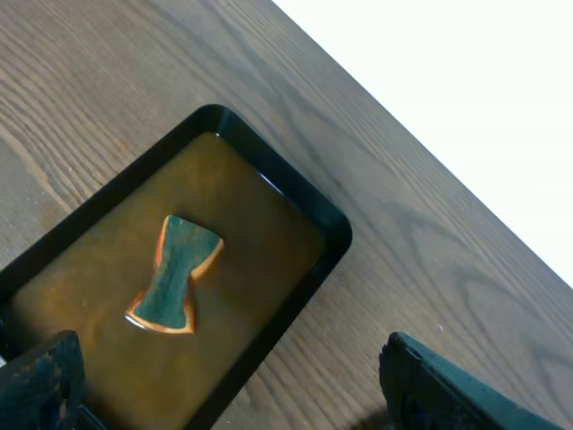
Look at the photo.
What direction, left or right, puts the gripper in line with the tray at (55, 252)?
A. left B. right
A. left
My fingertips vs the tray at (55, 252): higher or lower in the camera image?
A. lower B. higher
A. lower
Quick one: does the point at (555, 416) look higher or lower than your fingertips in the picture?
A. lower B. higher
A. lower
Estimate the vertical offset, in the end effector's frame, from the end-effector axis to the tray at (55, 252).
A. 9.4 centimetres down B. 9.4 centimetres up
A. 9.4 centimetres down
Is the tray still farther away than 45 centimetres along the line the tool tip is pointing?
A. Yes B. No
B. No
